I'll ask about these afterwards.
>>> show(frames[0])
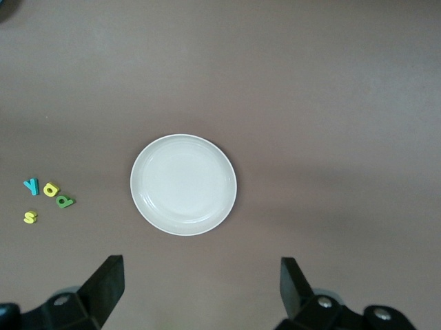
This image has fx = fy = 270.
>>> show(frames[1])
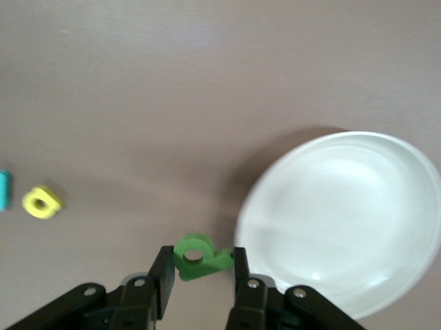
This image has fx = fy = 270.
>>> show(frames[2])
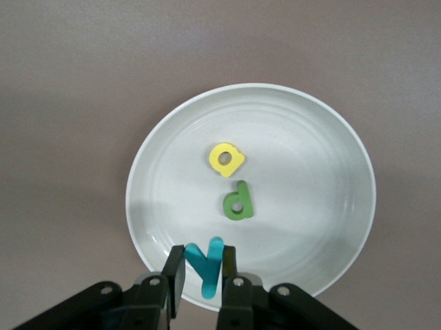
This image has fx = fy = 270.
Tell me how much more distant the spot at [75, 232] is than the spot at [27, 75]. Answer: 3.6 centimetres.
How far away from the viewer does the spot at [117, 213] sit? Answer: 24.0 centimetres.
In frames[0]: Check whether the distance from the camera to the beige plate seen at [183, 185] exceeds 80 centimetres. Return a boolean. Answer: False
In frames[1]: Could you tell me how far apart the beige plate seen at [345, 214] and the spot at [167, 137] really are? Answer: 18.7 centimetres.
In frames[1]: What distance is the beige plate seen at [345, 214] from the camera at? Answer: 26.3 centimetres.
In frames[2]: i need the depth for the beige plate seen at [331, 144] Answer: 21.1 centimetres.
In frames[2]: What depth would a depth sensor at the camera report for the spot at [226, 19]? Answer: 20.0 centimetres.
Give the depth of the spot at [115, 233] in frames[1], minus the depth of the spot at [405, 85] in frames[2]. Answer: 3.9 centimetres.
